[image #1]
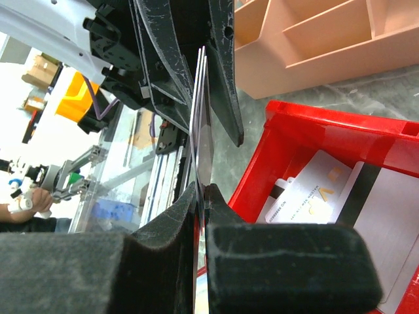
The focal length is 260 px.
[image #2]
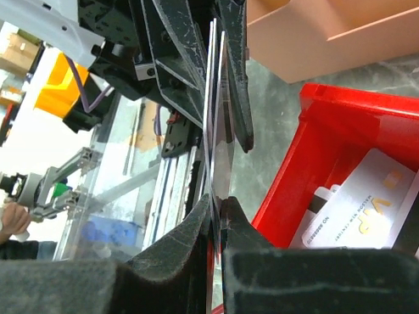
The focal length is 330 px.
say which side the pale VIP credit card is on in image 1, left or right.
right

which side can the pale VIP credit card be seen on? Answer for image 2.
right

